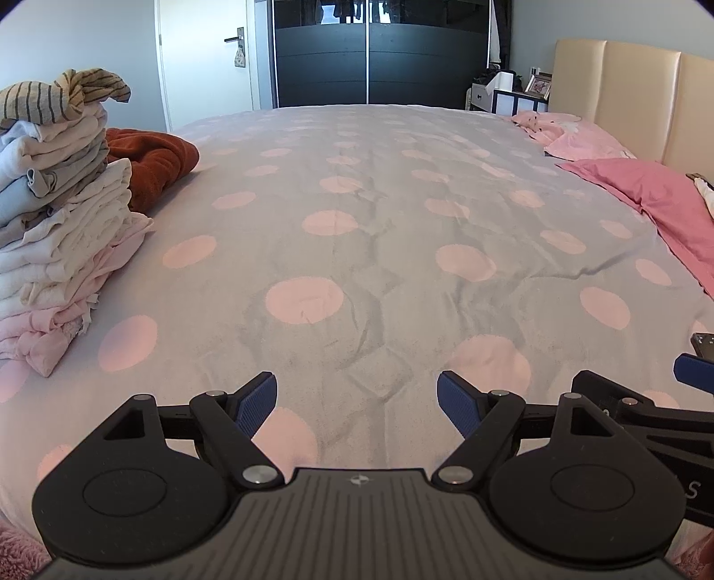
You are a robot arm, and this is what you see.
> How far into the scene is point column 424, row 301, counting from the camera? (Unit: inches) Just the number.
11.7
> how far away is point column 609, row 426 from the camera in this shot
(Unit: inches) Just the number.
2.6
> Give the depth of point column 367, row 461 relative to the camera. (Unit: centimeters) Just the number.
18.4
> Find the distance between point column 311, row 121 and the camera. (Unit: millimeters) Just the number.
1027
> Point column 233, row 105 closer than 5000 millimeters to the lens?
Yes
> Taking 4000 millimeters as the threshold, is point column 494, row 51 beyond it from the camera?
No
